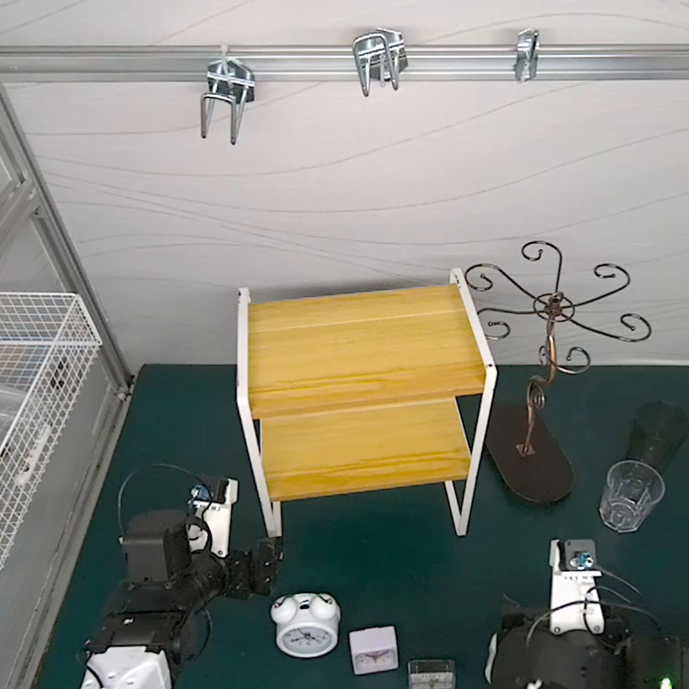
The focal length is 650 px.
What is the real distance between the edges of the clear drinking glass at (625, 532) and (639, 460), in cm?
11.3
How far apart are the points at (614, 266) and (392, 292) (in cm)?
31.9
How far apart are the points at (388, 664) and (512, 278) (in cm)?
55.2
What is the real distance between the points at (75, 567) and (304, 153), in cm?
70.2
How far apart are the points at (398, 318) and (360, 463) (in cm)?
20.6
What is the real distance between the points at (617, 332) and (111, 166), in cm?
75.8
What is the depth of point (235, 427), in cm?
73.9
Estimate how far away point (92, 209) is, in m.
0.997
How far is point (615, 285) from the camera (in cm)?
89.3
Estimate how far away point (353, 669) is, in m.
0.856
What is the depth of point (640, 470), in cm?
100.0
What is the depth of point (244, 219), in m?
1.027
